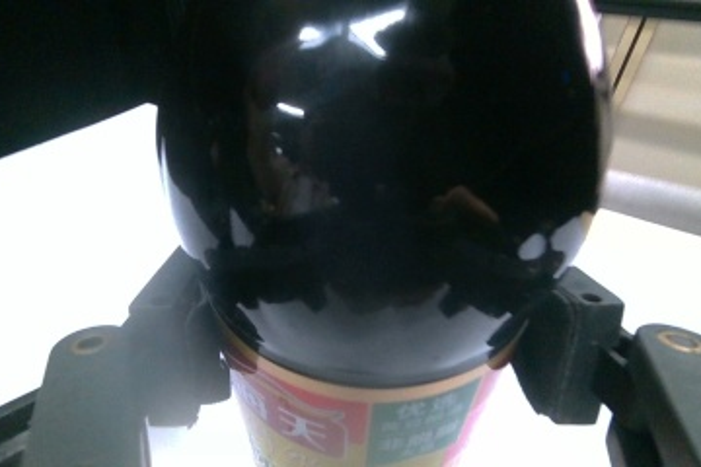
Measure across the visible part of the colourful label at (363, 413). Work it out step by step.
Physical size ≈ 4.4 cm
Edge pixels: (238, 398), (472, 427)
Apparent size = √((472 − 238)² + (427 − 398)²) = 236 px
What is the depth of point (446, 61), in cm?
4.5
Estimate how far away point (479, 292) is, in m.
0.056
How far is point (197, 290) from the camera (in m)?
0.078
